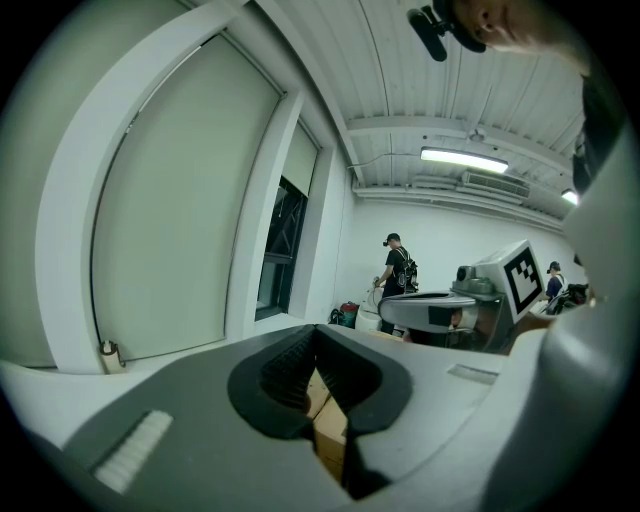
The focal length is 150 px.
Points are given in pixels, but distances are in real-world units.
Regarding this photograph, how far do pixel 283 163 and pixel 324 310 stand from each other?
2.00 m

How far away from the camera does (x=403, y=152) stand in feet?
6.06

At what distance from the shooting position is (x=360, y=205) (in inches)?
119.14

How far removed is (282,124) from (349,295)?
112.68 inches

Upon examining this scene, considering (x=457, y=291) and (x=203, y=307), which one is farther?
(x=203, y=307)

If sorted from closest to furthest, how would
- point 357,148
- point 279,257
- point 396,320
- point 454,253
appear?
point 396,320, point 279,257, point 357,148, point 454,253

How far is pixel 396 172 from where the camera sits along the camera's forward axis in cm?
237.9

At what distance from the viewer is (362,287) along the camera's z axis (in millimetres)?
2878

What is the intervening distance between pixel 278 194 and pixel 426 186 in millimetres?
2504

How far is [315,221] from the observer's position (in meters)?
1.70

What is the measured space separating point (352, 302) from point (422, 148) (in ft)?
9.10

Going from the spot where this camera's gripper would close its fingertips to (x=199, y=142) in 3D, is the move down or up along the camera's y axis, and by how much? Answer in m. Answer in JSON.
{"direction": "up", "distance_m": 0.671}

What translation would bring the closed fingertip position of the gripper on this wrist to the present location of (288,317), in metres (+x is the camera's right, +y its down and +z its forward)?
(-0.356, 0.682, 1.556)

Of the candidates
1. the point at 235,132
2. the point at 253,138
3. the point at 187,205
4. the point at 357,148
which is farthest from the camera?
the point at 357,148

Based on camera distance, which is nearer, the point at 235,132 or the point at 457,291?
the point at 457,291

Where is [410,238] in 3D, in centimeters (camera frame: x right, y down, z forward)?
(179.5, -31.5, 266.6)

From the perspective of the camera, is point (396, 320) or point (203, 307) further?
point (203, 307)

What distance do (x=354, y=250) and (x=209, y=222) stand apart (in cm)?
261.2

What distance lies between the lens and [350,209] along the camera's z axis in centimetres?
271.6

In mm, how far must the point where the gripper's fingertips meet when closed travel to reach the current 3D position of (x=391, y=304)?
82

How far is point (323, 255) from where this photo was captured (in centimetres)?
186.8

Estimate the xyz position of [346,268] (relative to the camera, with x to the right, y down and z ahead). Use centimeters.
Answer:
(56.7, 28.1, 300.1)

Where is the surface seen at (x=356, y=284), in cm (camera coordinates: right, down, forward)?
(75.8, 59.7, 291.7)

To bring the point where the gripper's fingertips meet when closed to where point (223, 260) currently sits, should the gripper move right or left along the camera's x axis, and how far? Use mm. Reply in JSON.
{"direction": "left", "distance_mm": 618}

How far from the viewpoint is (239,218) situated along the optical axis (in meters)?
0.94

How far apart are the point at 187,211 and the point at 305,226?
48.60 inches

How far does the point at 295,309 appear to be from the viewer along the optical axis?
5.632 ft
